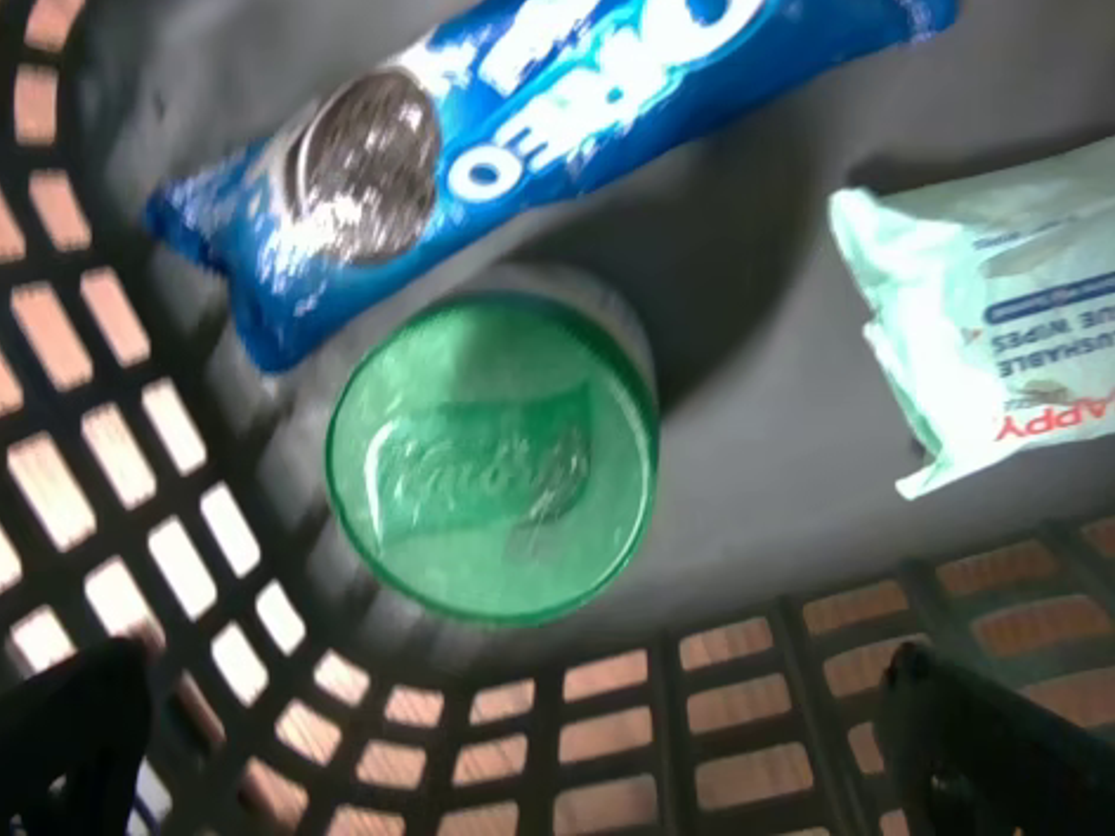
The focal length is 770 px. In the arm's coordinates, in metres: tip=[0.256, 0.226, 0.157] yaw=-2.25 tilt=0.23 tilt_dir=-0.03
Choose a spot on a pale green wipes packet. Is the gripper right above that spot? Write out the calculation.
Pale green wipes packet: pixel (1054, 272)
Going straight down, the gripper lands at: (541, 508)
Error right in the picture: about 0.112 m
Error up in the picture: about 0.043 m
Picture right, in the arm's axes = (cos(yaw), sin(yaw)) = (cos(-2.25), sin(-2.25)) = (-0.628, -0.778)
Picture up, in the arm's axes = (-sin(yaw), cos(yaw)) = (0.778, -0.628)
Move = error right * picture right + error up * picture up = 0.112 * (-0.628, -0.778) + 0.043 * (0.778, -0.628) = (-0.037, -0.114) m
Target = tip + move = (0.256, 0.226) + (-0.037, -0.114) = (0.219, 0.112) m
Distance to move = sqrt((-0.037)^2 + (-0.114)^2) = 0.120 m
Lined up (within 0.02 m)? 0.120 >= 0.02, so no
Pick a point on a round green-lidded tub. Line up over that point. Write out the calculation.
Round green-lidded tub: pixel (492, 430)
Going straight down, the gripper lands at: (541, 508)
Error right in the picture: about -0.010 m
Error up in the picture: about 0.015 m
Picture right, in the arm's axes = (cos(yaw), sin(yaw)) = (cos(-2.25), sin(-2.25)) = (-0.628, -0.778)
Picture up, in the arm's axes = (-sin(yaw), cos(yaw)) = (0.778, -0.628)
Move = error right * picture right + error up * picture up = -0.010 * (-0.628, -0.778) + 0.015 * (0.778, -0.628) = (0.018, -0.002) m
Target = tip + move = (0.256, 0.226) + (0.018, -0.002) = (0.274, 0.224) m
Distance to move = sqrt(0.018^2 + (-0.002)^2) = 0.018 m
Lined up before the move (within 0.02 m)? 0.018 < 0.02, so yes
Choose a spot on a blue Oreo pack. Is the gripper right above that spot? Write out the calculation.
Blue Oreo pack: pixel (572, 79)
Going straight down, the gripper lands at: (541, 508)
Error right in the picture: about -0.001 m
Error up in the picture: about 0.085 m
Picture right, in the arm's axes = (cos(yaw), sin(yaw)) = (cos(-2.25), sin(-2.25)) = (-0.628, -0.778)
Picture up, in the arm's axes = (-sin(yaw), cos(yaw)) = (0.778, -0.628)
Move = error right * picture right + error up * picture up = -0.001 * (-0.628, -0.778) + 0.085 * (0.778, -0.628) = (0.067, -0.053) m
Target = tip + move = (0.256, 0.226) + (0.067, -0.053) = (0.323, 0.173) m
Distance to move = sqrt(0.067^2 + (-0.053)^2) = 0.085 m
Lined up (within 0.02 m)? 0.085 >= 0.02, so no
